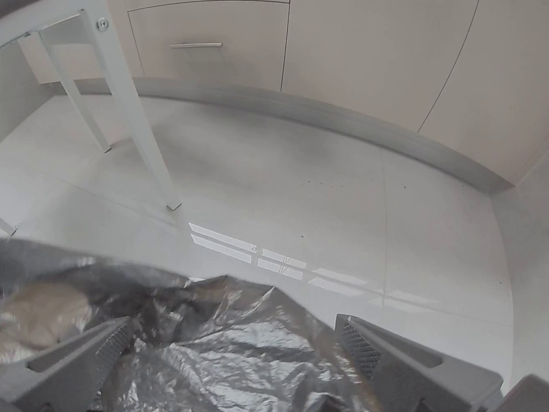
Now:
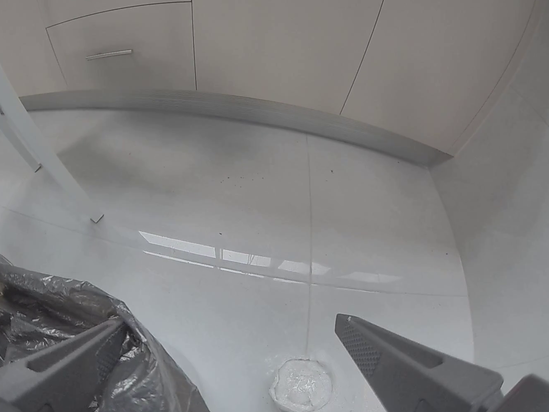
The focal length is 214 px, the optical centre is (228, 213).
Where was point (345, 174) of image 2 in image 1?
[415, 192]
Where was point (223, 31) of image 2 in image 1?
[316, 37]
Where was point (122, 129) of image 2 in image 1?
[197, 121]
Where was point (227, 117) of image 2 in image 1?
[303, 121]
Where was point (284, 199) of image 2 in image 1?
[360, 210]
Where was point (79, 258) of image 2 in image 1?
[153, 243]
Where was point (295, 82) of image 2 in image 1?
[379, 95]
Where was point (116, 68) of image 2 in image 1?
[199, 60]
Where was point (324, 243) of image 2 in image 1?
[395, 258]
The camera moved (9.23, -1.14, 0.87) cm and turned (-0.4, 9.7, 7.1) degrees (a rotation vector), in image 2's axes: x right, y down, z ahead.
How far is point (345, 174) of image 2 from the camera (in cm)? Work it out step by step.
Same point in image 1: (415, 192)
Lens distortion: too large to triangulate
Depth ≈ 53.2 cm
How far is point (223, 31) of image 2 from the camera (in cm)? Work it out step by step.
Same point in image 1: (316, 37)
Lens distortion: too large to triangulate
Depth ≈ 38.0 cm
